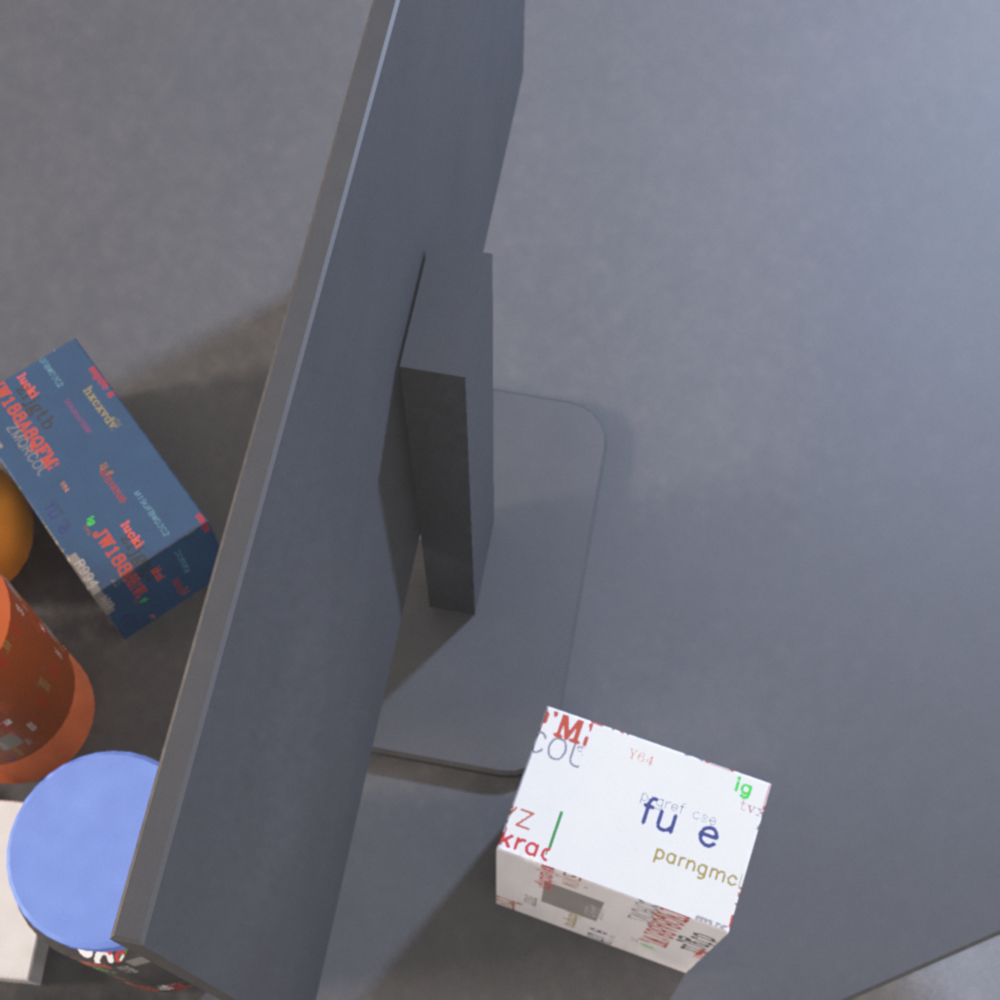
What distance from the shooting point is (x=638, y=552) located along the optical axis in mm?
831

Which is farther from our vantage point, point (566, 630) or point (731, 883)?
point (566, 630)

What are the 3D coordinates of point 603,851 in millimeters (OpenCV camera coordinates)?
(43, 145, 619)

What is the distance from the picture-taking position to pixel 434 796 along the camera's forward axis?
0.777 metres

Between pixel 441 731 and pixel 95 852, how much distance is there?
21.3 cm

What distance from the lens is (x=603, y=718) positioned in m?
0.794

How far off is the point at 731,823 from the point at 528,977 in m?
0.176

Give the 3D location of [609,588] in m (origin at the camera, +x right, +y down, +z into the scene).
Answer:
(0.060, 0.049, 0.823)

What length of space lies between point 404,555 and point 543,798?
0.128 metres

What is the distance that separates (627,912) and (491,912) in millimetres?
127

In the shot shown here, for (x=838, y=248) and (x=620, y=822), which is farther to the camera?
(x=838, y=248)

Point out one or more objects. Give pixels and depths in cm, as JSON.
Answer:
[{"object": "monitor", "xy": [352, 521], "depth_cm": 52.3}]

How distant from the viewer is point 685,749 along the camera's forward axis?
0.787m

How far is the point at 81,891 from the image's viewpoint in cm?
61.2

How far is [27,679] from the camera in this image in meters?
0.690

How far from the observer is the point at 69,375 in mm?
794

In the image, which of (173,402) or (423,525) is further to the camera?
(173,402)

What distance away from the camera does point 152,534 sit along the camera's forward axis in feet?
2.485
